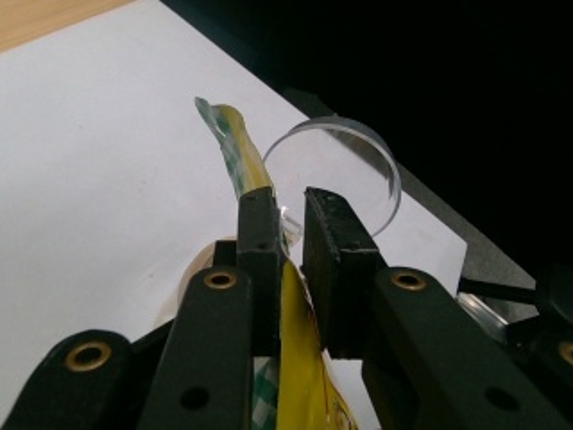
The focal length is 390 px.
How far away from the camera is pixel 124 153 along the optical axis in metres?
0.341

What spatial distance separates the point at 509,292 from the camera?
1.333 metres

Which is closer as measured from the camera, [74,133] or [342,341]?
[342,341]

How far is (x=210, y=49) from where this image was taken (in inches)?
18.52

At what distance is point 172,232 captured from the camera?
32.5cm

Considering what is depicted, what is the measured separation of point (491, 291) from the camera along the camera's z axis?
134.5cm

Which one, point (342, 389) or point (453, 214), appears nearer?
point (342, 389)

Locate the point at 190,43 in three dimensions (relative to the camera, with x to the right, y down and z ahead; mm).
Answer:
(-116, -206, 459)

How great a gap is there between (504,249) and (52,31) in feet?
4.518

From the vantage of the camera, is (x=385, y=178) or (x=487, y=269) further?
(x=487, y=269)

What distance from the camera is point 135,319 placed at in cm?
27.5

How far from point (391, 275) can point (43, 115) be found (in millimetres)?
351

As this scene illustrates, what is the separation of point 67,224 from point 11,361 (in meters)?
0.102

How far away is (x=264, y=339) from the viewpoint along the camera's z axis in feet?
0.269

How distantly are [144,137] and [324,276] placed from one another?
32.1cm

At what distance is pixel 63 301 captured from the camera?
0.847ft

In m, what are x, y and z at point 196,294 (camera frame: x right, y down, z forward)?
(-0.016, 0.014, 0.069)

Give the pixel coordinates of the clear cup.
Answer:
[337,171]
